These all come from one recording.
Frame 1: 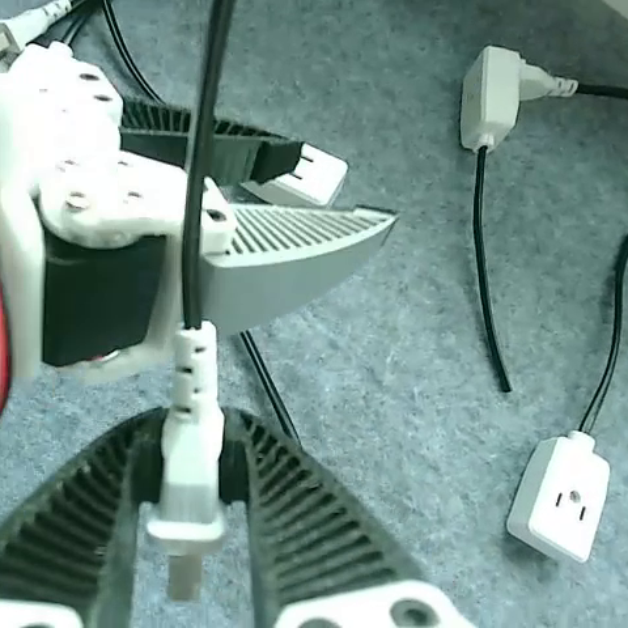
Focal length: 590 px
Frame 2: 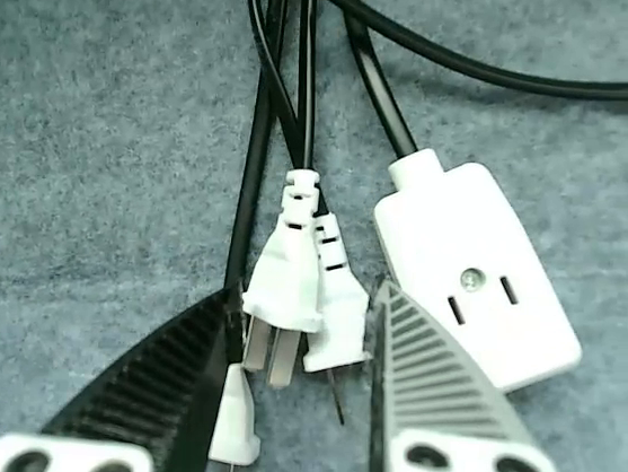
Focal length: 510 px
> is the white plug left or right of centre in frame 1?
right
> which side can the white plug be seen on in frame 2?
right
